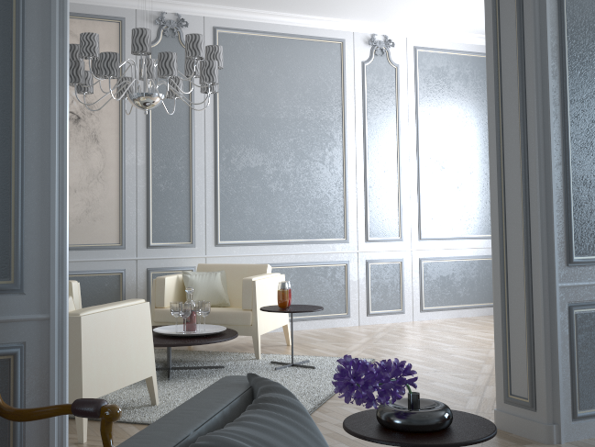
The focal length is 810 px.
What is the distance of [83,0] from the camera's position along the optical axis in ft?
20.3

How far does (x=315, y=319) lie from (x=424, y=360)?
5.66 ft

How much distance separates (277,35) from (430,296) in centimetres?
282

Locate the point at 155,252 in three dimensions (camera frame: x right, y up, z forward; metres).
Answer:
(-1.14, -0.23, 6.49)

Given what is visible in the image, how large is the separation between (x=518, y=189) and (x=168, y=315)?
296 centimetres

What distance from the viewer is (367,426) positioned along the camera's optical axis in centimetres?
226

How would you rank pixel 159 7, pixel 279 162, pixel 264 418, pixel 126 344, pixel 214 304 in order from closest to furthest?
pixel 264 418 < pixel 126 344 < pixel 214 304 < pixel 159 7 < pixel 279 162

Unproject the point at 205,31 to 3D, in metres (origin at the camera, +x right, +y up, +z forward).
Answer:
(-0.77, 1.60, 6.69)

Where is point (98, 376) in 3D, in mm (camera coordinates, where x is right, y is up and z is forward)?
(-902, -692, 3698)

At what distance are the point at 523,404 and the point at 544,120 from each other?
4.04 ft

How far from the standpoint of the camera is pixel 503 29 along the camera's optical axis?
3.70m

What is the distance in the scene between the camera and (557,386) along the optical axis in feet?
11.7

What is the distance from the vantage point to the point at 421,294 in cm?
770

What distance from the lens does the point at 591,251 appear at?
12.0 ft

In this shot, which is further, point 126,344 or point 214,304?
point 214,304

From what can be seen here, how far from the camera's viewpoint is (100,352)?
373 cm

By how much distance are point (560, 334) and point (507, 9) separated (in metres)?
1.45

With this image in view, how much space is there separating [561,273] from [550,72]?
87cm

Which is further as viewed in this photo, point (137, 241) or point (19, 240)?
point (137, 241)

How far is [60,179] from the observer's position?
2.57 metres

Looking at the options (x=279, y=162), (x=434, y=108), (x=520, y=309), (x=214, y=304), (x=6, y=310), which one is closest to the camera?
(x=6, y=310)

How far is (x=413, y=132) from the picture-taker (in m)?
7.68

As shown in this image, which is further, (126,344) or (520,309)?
(126,344)
